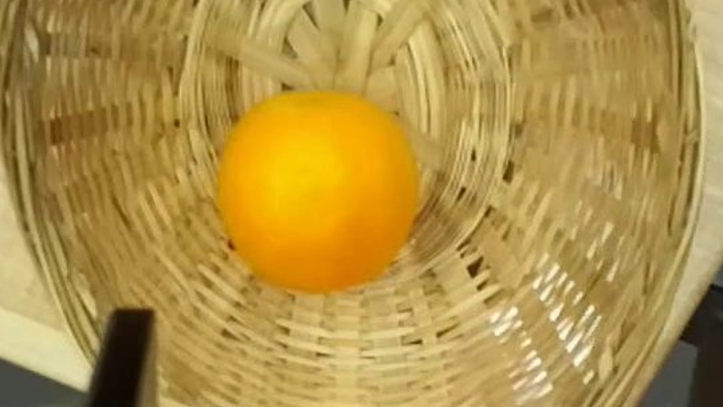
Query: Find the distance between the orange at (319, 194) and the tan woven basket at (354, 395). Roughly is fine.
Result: About 0.08 m
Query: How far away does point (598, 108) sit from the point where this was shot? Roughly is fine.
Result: About 0.27 m
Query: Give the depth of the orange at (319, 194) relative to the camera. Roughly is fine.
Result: About 0.25 m
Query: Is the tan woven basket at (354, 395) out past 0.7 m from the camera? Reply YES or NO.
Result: NO
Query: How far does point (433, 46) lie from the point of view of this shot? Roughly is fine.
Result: About 0.29 m
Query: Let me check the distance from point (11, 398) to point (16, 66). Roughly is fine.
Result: About 1.29 m
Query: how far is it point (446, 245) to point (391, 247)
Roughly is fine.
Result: About 0.04 m
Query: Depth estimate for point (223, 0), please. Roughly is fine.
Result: About 0.29 m
